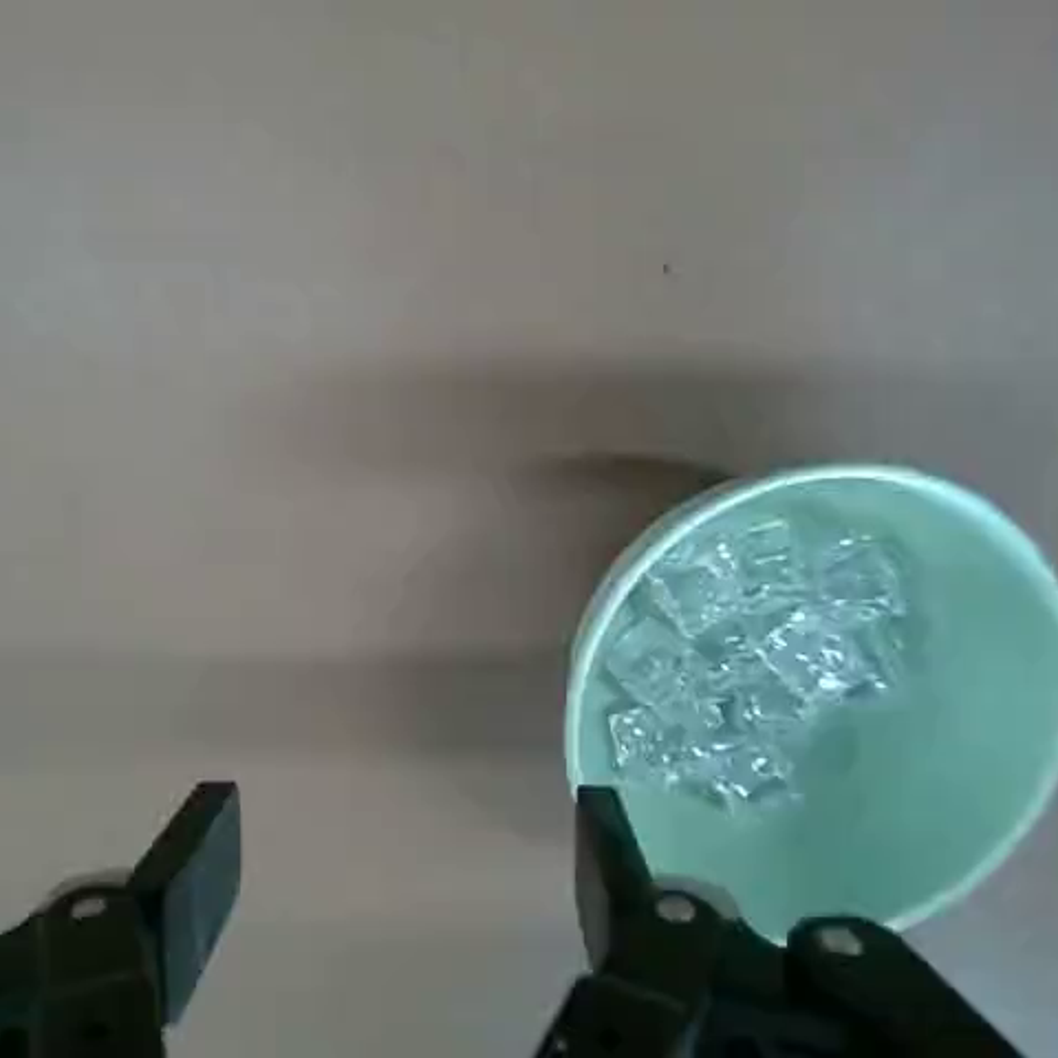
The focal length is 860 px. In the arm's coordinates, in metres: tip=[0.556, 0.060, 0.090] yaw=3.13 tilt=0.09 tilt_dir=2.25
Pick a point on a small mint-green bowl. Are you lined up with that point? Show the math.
Small mint-green bowl: at (924, 787)
Spot straight below the gripper: (412, 655)
Error right in the picture ≈ 0.136 m
Error up in the picture ≈ -0.029 m
Picture right, in the arm's axes = (cos(yaw), sin(yaw)) = (cos(3.13), sin(3.13)) = (-1.000, 0.012)
Picture up, in the arm's axes = (-sin(yaw), cos(yaw)) = (-0.012, -1.000)
Move = error right * picture right + error up * picture up = 0.136 * (-1.000, 0.012) + (-0.029) * (-0.012, -1.000) = (-0.136, 0.031) m
Goal = tip + move = (0.556, 0.060) + (-0.136, 0.031) = (0.420, 0.091) m
Distance to move = sqrt((-0.136)^2 + 0.031^2) = 0.139 m
Lined up (within 0.02 m)? 0.139 >= 0.02, so no
